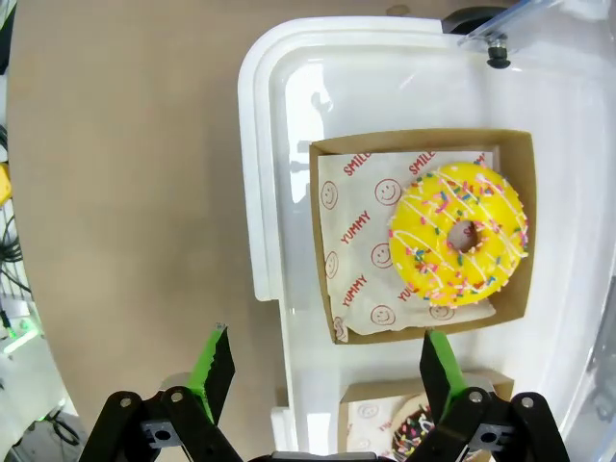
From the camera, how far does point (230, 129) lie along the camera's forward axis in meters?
0.226

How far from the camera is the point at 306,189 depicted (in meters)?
0.228

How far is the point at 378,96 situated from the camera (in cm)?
20.9

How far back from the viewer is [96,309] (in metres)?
0.271

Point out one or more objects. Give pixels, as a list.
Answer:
- yellow sprinkled donut (459,234)

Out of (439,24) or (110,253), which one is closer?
(439,24)

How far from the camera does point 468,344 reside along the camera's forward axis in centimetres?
25.3

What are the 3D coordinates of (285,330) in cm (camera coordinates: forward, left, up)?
(23.6, 1.7, -6.4)

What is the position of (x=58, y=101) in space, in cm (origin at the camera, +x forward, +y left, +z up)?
(22.5, 21.4, 11.7)

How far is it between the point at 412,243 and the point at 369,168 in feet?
0.187

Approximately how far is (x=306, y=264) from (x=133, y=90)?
0.601 ft

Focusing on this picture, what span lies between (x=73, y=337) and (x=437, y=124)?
0.371 metres

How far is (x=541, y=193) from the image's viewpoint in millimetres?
219

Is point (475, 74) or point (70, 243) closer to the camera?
point (475, 74)

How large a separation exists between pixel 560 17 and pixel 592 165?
119mm

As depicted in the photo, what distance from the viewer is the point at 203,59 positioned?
0.701ft

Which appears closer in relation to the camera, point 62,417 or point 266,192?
point 266,192

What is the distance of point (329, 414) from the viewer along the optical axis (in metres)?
0.272
